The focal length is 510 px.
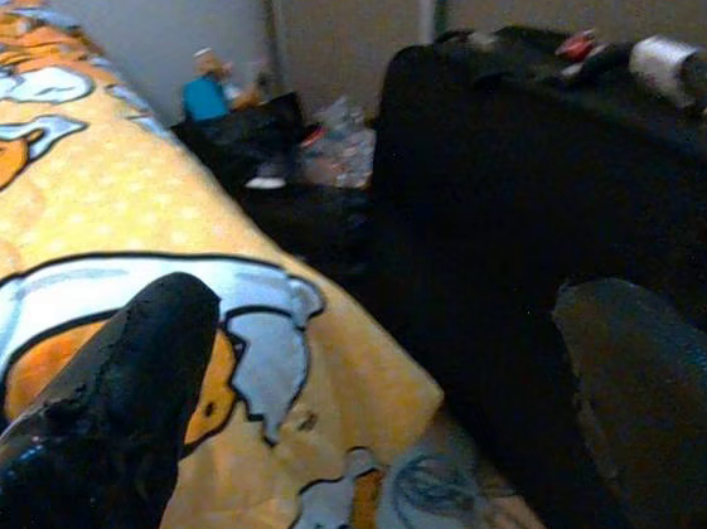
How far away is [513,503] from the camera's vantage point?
2.530 ft

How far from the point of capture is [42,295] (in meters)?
0.286

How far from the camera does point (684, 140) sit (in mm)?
415

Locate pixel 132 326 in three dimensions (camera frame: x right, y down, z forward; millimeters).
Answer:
(-32, 9, 75)

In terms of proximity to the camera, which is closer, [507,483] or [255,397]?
[255,397]

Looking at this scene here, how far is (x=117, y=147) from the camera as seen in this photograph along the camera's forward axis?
0.412 metres

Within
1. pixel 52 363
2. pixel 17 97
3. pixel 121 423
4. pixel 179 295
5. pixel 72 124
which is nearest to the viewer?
pixel 121 423

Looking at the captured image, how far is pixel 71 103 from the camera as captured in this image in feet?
1.634

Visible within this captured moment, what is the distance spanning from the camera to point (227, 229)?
0.360 metres

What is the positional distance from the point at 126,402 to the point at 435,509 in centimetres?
80.5

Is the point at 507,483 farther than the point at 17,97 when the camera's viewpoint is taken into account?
Yes

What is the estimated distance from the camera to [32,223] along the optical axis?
1.068ft

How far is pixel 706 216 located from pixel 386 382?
0.964 ft

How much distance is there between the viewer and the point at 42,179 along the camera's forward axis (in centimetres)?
36.7

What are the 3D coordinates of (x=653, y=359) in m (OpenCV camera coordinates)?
(0.042, 0.013, 0.072)

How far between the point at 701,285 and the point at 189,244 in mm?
396

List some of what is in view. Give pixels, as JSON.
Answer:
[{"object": "coiled cable", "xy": [436, 495]}]

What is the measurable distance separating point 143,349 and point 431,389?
1.574 ft
